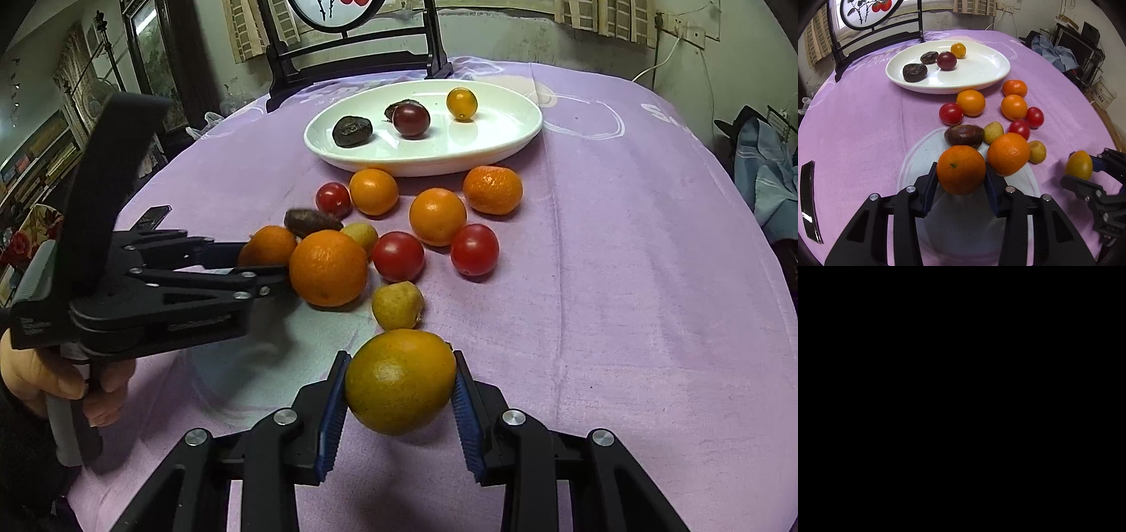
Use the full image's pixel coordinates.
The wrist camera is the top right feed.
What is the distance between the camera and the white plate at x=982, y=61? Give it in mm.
Approx. 258 millimetres.
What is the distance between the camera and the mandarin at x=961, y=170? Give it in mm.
Approx. 94 millimetres.
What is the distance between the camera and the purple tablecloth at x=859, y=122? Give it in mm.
Approx. 156 millimetres.
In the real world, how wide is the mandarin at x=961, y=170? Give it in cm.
Approx. 4.1 centimetres.
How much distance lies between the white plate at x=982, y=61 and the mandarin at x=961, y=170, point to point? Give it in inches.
Approx. 10.4 inches.
